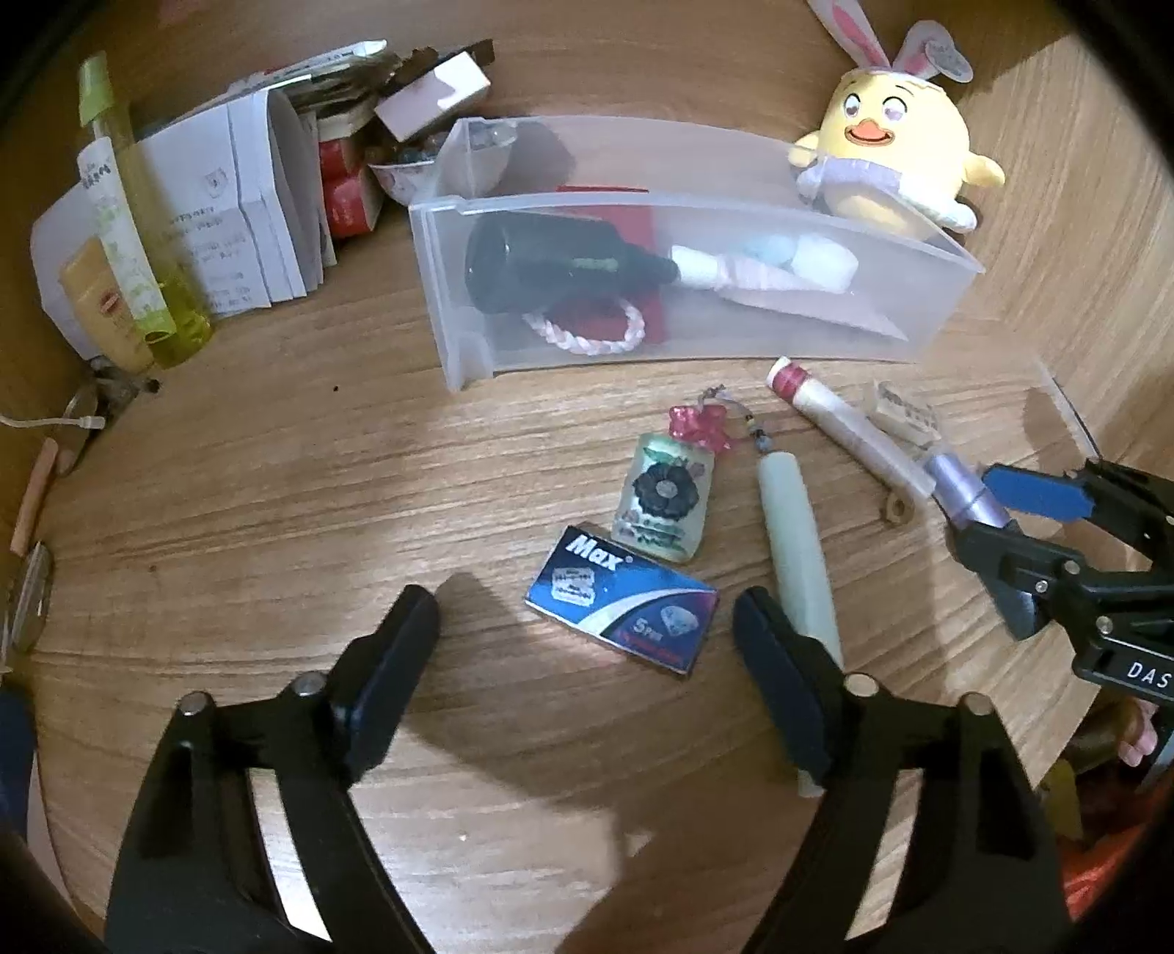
Q: Facing the lens head-on, would the pale green tube be off to your left or right?
A: Left
Q: To list the dark bottle at (543, 260) ahead of the pale green tube when naming things across the image from one edge to the other, which edge, left or right, do you begin at?
A: Left
